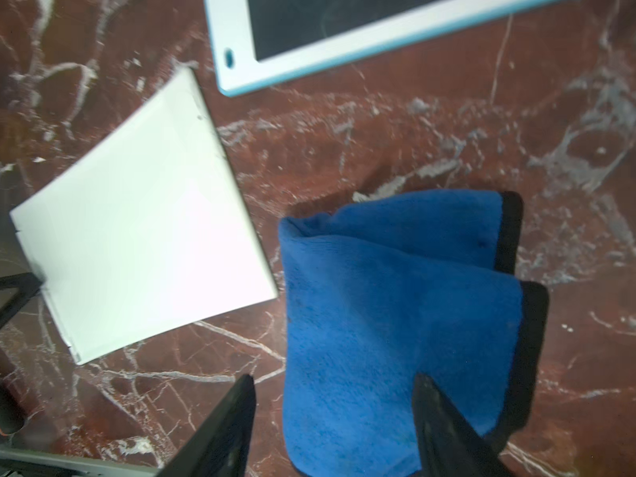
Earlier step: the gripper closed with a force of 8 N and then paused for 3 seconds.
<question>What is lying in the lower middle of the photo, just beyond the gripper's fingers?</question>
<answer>It looks like a folded blue cloth with black edging.</answer>
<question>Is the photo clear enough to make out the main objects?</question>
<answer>Yes, the main objects are lit well enough and clear enough to make out.</answer>
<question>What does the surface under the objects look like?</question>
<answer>It is a reddish-brown, marble-patterned surface with pale veins.</answer>
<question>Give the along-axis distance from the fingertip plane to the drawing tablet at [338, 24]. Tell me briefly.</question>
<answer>4.5 in ahead.</answer>
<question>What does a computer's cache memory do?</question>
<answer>It keeps frequently used data close to the processor so it can be reached faster.</answer>
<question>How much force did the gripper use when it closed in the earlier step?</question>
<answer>The gripper closed with a force of 8 N.</answer>
